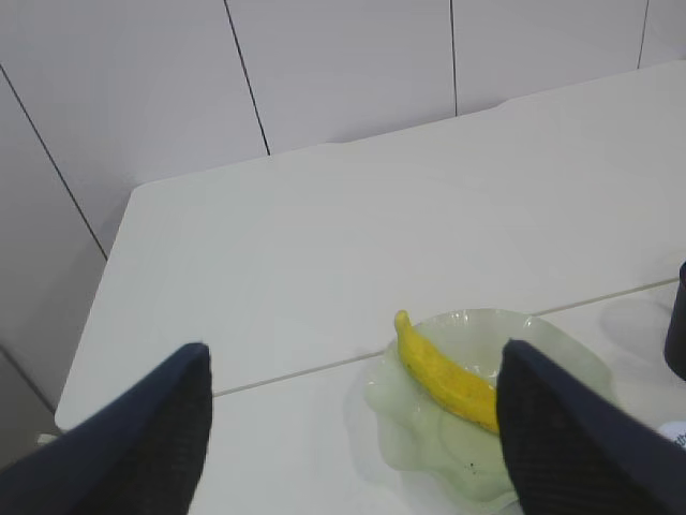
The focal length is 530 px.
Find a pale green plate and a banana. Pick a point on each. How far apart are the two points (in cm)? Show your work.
Pale green plate: pixel (422, 437), depth ~ 50.5 cm
Banana: pixel (453, 386), depth ~ 51.1 cm
Difference in the image plane ~ 5.5 cm
Depth difference = 51.1 - 50.5 = 0.6 cm
Distance = sqrt(difference in the image plane**2 + depth difference**2) = sqrt(5.5**2 + 0.6**2) = 5.5 cm
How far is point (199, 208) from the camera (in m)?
0.971
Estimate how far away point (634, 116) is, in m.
0.956
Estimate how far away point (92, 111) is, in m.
0.998
